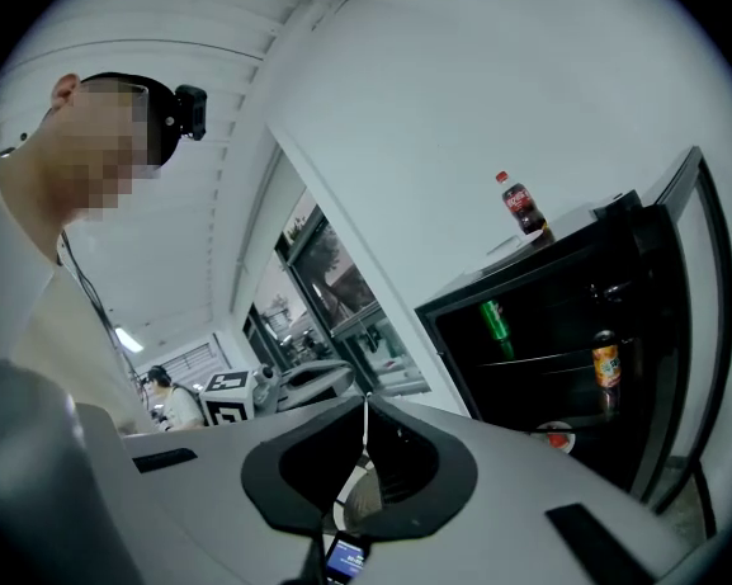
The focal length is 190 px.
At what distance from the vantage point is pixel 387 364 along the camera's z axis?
144.5 centimetres

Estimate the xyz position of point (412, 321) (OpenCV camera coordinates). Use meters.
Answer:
(0.202, 0.124, 0.802)

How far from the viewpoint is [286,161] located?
1.288 metres

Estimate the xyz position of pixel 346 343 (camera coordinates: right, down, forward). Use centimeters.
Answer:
(-16.6, 44.3, 163.0)

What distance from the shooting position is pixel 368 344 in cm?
148.7

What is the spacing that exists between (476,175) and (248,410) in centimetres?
77.3

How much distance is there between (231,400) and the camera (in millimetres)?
164

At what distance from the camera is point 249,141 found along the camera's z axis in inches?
45.50

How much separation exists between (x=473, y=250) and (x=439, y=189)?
0.238 m

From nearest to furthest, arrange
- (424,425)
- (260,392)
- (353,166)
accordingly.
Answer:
1. (424,425)
2. (260,392)
3. (353,166)

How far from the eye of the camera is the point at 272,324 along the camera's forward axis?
7.749 feet

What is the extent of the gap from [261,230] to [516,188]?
199.5 cm

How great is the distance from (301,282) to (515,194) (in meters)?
1.625

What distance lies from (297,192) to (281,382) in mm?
1428

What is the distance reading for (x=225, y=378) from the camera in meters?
0.204

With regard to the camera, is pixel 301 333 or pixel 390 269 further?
pixel 301 333

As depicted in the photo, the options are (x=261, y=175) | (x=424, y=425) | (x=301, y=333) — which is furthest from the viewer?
(x=301, y=333)

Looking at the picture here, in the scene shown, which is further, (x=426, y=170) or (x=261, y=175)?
(x=261, y=175)

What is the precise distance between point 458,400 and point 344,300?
101.3 centimetres

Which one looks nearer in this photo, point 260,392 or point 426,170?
point 260,392

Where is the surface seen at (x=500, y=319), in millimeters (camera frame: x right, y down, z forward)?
(300, 56, 375)

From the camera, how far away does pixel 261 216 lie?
1.672m

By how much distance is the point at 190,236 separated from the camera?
5.712ft
